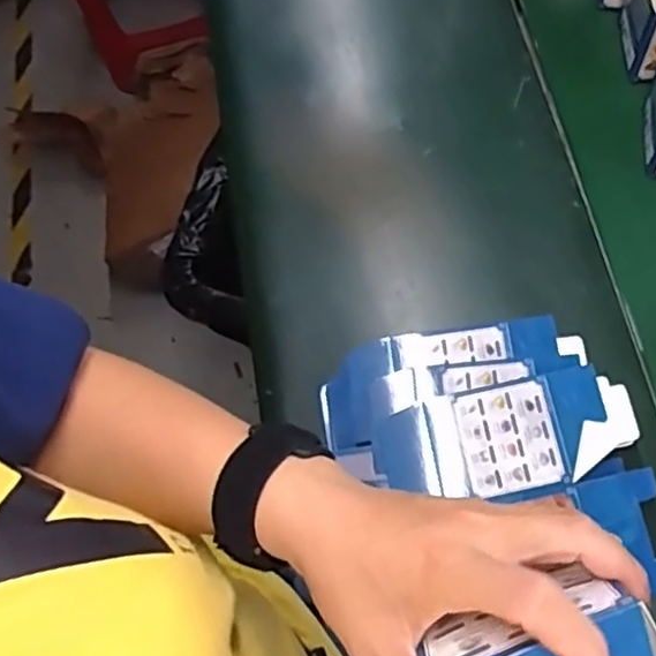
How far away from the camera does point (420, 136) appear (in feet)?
2.232

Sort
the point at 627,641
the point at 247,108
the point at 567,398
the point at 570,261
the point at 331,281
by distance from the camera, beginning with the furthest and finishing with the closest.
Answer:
the point at 247,108 → the point at 331,281 → the point at 570,261 → the point at 567,398 → the point at 627,641

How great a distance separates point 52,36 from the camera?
5.255 ft

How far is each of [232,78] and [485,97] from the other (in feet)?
0.874

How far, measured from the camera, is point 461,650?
264 millimetres

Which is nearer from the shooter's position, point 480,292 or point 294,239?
point 480,292

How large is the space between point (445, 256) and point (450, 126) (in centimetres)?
13.8

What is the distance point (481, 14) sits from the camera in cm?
69.4

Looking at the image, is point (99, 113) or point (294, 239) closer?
point (294, 239)

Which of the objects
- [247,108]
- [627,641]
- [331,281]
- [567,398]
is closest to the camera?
[627,641]

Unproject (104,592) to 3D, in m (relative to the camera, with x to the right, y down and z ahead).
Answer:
(-0.064, 0.077, 0.230)

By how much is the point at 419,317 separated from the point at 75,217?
1.138 meters

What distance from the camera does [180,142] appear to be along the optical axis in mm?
1398

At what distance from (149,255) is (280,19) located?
2.156ft

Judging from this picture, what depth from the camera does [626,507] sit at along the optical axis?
48.1cm

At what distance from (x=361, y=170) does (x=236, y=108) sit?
0.161m

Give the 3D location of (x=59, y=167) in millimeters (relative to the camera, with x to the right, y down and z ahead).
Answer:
(-547, -336, 1571)

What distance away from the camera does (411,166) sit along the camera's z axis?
67.1 centimetres

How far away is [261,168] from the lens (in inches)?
28.18

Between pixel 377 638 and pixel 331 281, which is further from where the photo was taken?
pixel 331 281

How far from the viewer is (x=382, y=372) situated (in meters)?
0.549

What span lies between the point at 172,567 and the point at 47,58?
161.1 cm

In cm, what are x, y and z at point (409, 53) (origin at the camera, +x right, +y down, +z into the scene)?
(8.4, -28.0, 71.6)
